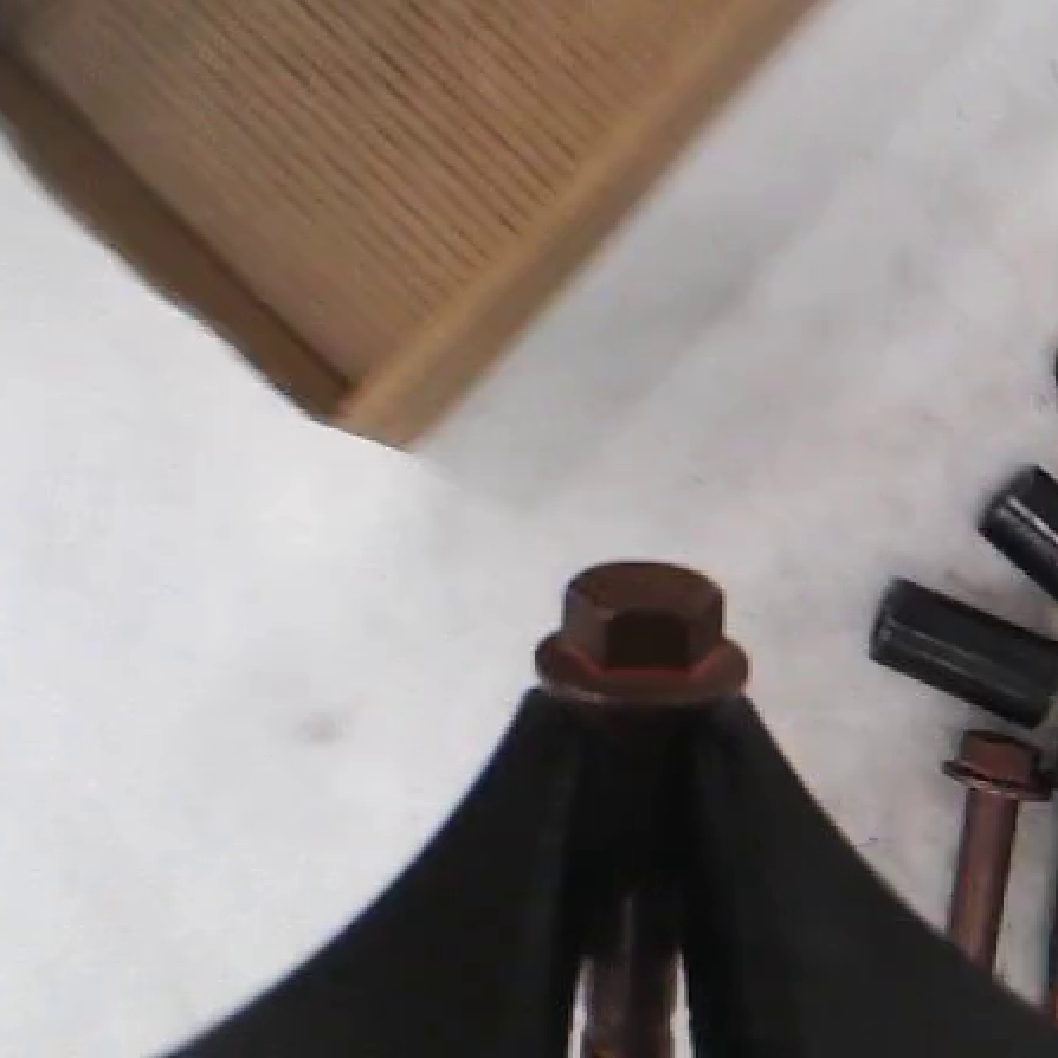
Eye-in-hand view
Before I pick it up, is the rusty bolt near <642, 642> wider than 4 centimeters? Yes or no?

No

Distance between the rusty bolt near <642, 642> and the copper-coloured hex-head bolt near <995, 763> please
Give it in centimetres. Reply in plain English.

The distance from the rusty bolt near <642, 642> to the copper-coloured hex-head bolt near <995, 763> is 15.0 centimeters.

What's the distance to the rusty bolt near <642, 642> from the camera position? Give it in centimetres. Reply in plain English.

The rusty bolt near <642, 642> lies at roughly 10.5 centimeters from the camera.

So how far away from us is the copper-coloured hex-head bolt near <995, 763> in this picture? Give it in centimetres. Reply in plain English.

Measured from the camera, the copper-coloured hex-head bolt near <995, 763> is 22.9 centimeters away.

